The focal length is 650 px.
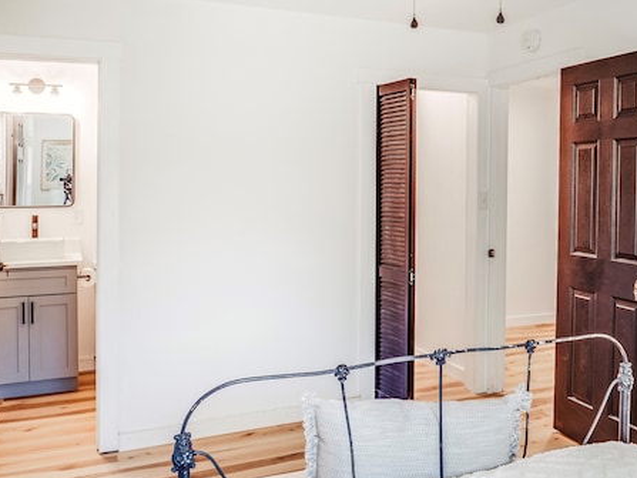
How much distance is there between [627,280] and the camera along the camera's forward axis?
10.3 feet

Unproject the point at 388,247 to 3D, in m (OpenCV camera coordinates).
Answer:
(0.43, 0.05, 3.96)

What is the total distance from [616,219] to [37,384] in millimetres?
3847

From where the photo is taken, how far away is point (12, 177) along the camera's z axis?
4.91 metres

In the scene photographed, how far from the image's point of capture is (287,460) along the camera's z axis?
3.41m

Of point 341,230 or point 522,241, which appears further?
point 522,241

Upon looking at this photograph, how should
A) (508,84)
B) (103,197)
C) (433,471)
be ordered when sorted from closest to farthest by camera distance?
(433,471) < (103,197) < (508,84)

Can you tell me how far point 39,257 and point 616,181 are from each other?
3.84 meters

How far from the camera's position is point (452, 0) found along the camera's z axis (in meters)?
3.59

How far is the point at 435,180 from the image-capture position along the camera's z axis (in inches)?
199

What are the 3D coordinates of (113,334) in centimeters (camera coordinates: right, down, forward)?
(-110, 51, 354)

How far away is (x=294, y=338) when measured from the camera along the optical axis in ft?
13.0

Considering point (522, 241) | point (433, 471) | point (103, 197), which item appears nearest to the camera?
point (433, 471)

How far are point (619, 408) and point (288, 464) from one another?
1.68m

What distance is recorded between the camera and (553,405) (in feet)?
13.0

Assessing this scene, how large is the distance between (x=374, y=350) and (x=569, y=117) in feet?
5.91

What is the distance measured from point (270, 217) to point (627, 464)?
2546mm

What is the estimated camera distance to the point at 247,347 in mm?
3849

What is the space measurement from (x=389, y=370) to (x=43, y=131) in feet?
10.2

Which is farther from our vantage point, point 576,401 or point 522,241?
point 522,241

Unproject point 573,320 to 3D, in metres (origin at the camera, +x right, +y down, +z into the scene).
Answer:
(1.40, 0.44, 3.53)

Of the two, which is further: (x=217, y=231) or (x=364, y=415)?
(x=217, y=231)

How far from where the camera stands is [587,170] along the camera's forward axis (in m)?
3.37
